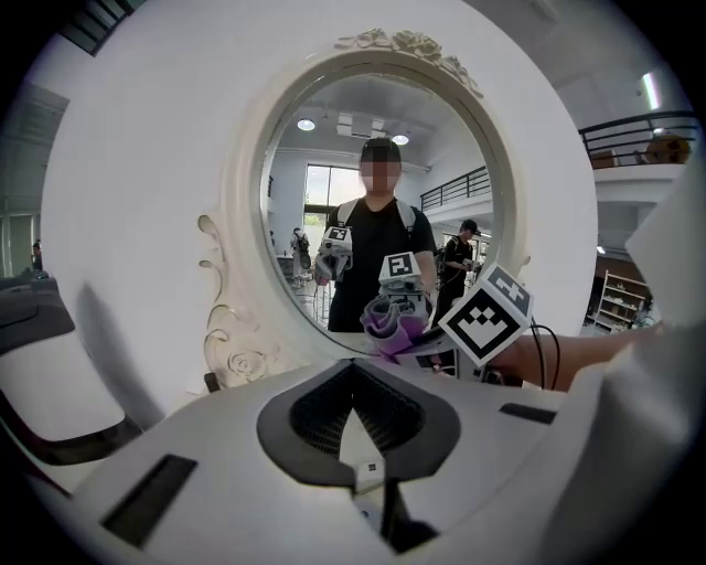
Q1. Which has the lower depth value, the surface at (348, 225) or the surface at (320, 341)?
A1. the surface at (320, 341)

Q2. Which has the lower depth value, the surface at (234, 358) or the surface at (488, 332)?
A2. the surface at (488, 332)

Q3. Which has the lower depth value, the surface at (277, 350) or the surface at (234, 192)?
A3. the surface at (234, 192)

Q4. How far from the camera would you say the surface at (265, 256) is, in cm?
A4. 21.0 cm

Q5. What distance is there between the surface at (234, 358) and the surface at (265, 256), in cm?
A5. 17.1 cm

